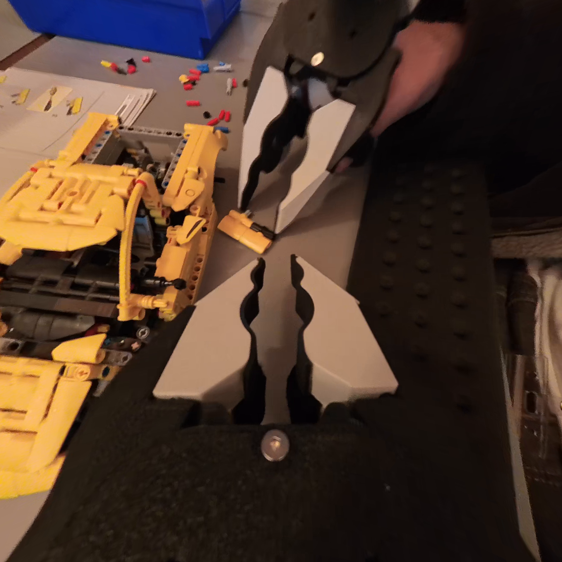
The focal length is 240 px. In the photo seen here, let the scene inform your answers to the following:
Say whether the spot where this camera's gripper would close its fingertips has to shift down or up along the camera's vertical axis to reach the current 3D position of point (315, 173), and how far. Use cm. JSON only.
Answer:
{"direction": "up", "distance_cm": 6.4}

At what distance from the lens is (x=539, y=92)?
191 millimetres

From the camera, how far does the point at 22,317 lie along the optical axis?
0.420 ft

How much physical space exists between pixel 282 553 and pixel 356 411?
32 millimetres

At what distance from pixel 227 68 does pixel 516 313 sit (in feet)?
1.446

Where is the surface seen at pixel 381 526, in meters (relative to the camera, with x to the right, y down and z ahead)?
(0.017, 0.041, 0.040)

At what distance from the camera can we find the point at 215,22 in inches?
12.33

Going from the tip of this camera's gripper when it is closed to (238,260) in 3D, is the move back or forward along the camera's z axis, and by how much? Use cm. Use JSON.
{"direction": "forward", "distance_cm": 4.5}

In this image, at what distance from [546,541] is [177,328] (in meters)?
0.270

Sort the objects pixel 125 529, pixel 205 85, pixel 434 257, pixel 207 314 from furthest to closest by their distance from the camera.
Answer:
pixel 205 85, pixel 434 257, pixel 207 314, pixel 125 529

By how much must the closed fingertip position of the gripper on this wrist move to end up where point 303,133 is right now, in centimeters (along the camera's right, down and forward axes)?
(2.0, -12.0, 6.4)

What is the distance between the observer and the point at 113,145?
7.77 inches

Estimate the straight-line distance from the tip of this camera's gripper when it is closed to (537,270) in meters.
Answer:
0.277

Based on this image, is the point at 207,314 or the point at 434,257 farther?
the point at 434,257

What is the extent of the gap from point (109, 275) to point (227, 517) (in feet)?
0.470

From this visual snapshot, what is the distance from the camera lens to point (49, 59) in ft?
1.032

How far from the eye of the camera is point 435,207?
0.201 meters

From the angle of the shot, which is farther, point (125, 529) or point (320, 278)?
point (320, 278)

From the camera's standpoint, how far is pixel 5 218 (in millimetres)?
125

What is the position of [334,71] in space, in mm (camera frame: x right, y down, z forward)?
(33, -131, 148)

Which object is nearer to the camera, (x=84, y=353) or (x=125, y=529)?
(x=125, y=529)

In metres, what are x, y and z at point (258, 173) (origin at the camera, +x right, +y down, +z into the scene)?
(-0.020, -0.093, 0.203)

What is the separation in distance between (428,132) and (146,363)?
0.974 ft

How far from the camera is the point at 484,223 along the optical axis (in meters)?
0.190

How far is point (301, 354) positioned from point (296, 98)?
19.5 centimetres

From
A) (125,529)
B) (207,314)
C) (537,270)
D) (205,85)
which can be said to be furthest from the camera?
(205,85)

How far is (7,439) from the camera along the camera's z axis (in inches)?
4.27
